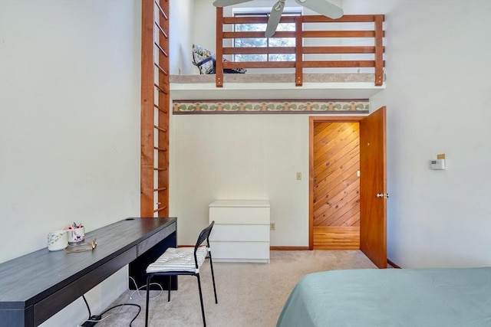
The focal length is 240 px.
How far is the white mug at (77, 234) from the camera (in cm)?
144.0
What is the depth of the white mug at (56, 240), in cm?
133.8
